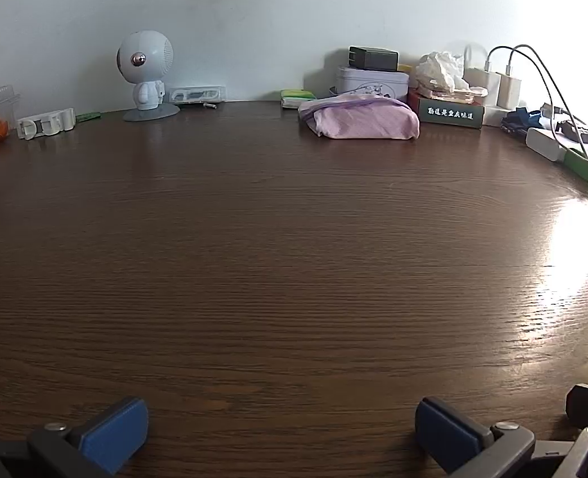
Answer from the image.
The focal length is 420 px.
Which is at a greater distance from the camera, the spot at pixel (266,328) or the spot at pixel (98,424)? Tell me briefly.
The spot at pixel (266,328) sits farther back.
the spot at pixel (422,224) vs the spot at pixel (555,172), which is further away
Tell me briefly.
The spot at pixel (555,172) lies farther out.
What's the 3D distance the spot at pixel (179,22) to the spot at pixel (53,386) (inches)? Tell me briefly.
Roughly 24.3 inches.
